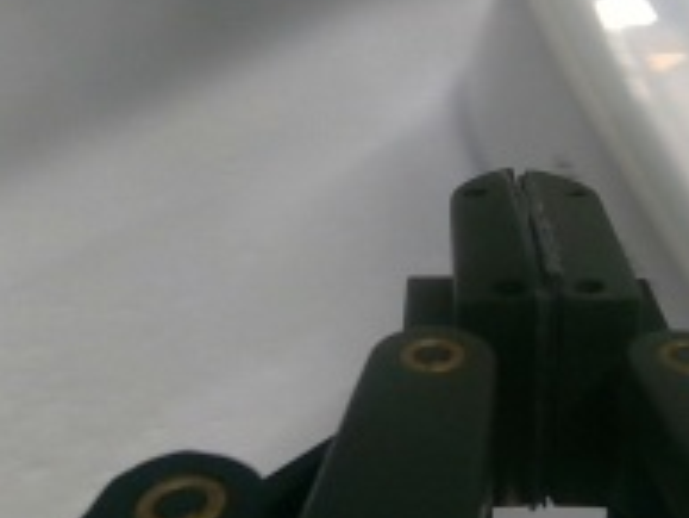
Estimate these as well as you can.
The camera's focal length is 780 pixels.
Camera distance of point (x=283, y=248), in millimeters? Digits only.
143
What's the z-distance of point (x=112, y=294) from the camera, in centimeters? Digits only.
14
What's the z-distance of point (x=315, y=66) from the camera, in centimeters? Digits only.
15
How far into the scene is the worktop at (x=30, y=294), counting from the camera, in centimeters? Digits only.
14
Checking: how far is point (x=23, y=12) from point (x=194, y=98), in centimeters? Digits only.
3
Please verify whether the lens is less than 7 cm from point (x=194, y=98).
no
